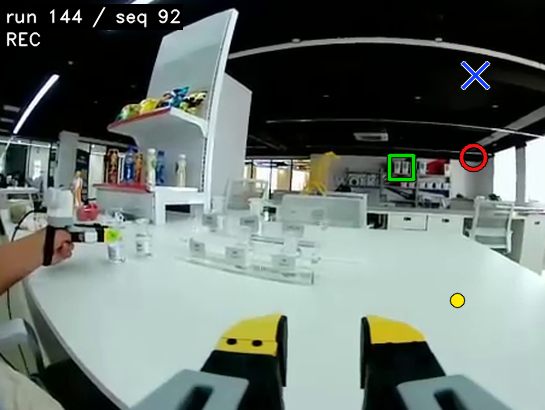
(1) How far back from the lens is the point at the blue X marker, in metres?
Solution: 2.5 meters.
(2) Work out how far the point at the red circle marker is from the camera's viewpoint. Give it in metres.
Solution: 4.5 meters.
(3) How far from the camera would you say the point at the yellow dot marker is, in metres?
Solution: 0.3 meters.
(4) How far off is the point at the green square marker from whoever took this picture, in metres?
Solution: 5.1 meters.
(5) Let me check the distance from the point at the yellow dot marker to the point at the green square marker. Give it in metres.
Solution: 5.5 meters.
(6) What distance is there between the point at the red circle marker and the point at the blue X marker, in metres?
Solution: 2.8 meters.
